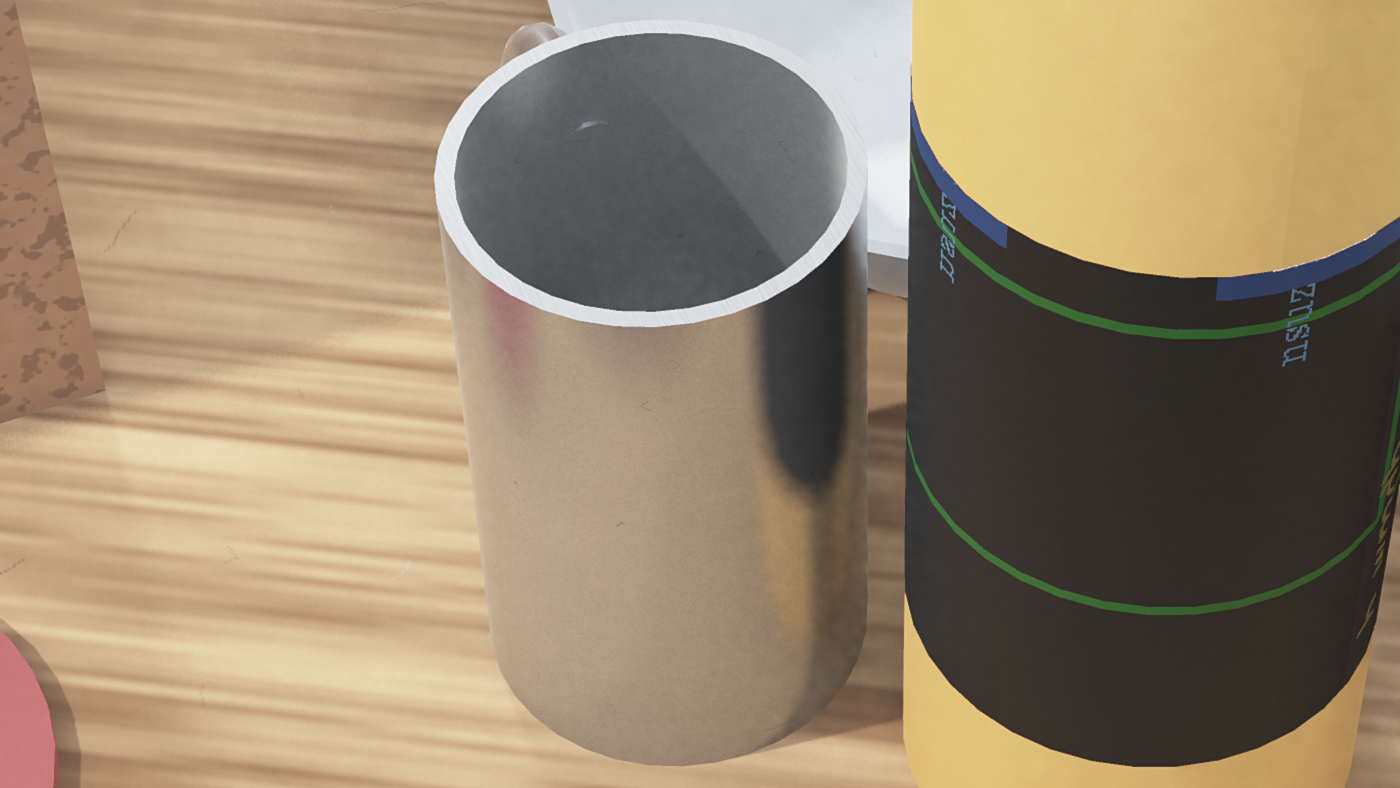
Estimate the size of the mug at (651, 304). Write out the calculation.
Actual size ≈ 12.7 cm
Endpoints: (651, 20), (651, 764)
Size in pixels = 764 − 20 = 744 px
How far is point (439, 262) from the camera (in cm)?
69.5
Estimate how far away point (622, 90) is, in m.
0.583
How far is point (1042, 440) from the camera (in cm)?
51.4
